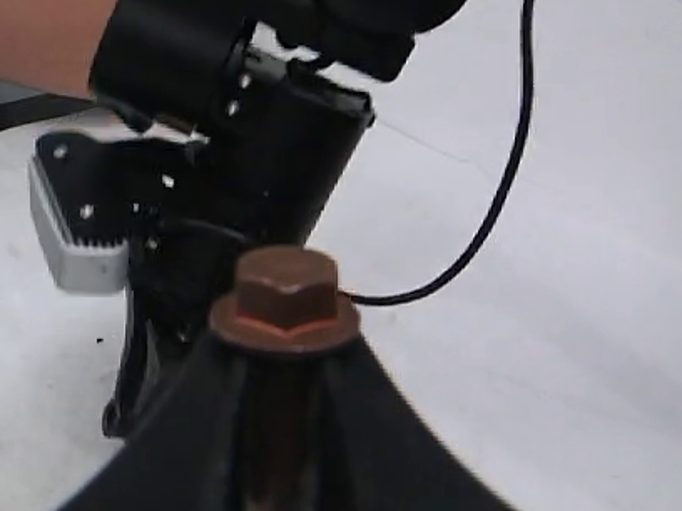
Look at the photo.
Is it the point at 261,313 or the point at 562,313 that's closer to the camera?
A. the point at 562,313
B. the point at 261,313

B.

